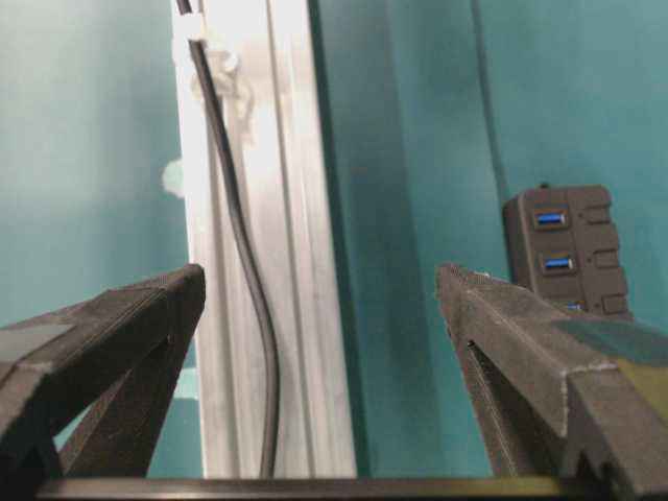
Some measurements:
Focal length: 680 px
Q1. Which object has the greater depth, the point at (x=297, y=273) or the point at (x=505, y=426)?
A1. The point at (x=297, y=273)

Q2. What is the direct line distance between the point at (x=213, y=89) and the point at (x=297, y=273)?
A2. 83 millimetres

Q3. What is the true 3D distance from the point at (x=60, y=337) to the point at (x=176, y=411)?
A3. 206 millimetres

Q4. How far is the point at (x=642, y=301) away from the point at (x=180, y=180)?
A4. 228 millimetres

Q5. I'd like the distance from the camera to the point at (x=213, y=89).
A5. 271 millimetres

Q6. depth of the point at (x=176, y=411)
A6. 291 millimetres

